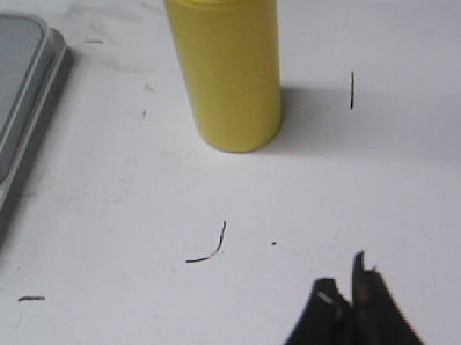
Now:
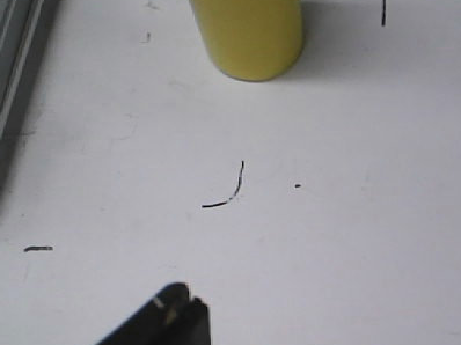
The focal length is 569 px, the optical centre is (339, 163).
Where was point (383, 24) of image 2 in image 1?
[352, 108]
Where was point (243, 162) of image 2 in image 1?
[225, 222]
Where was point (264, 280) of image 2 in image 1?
[240, 329]
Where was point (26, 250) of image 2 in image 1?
[20, 300]
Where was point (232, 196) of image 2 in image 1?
[214, 252]
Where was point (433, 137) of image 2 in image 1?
[395, 202]
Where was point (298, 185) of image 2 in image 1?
[274, 243]
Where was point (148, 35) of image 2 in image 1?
[144, 112]
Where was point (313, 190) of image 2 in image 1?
[287, 248]
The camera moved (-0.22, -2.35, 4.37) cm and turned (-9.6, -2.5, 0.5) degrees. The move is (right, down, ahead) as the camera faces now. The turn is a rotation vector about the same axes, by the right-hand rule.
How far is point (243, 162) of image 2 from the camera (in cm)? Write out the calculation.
Same point in image 1: (225, 222)
Lens distortion: small
Corrected for the turn = (225, 222) rotated by (9.6, 2.5, -0.5) degrees = (251, 127)
Disparity in y = 127 - 162 = -35 px
Pixels from centre = 127 - 163 = -36 px
Depth = (focal length · move down - pixels from centre · move ahead) / disparity = (569 · (-2.35) - (-36) · 4.37) / (-35) = (-1337.15 - (-157.32)) / (-35) = -1179.83 / (-35) = 33.7 cm
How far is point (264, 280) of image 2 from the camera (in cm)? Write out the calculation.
Same point in image 1: (240, 329)
Lens distortion: small
Corrected for the turn = (240, 329) rotated by (9.6, 2.5, -0.5) degrees = (269, 229)
Disparity in y = 229 - 280 = -51 px
Pixels from centre = 229 - 163 = 66 px
Depth = (focal length · move down - pixels from centre · move ahead) / disparity = (569 · (-2.35) - 66 · 4.37) / (-51) = (-1337.15 - 288.42) / (-51) = -1625.57 / (-51) = 31.9 cm
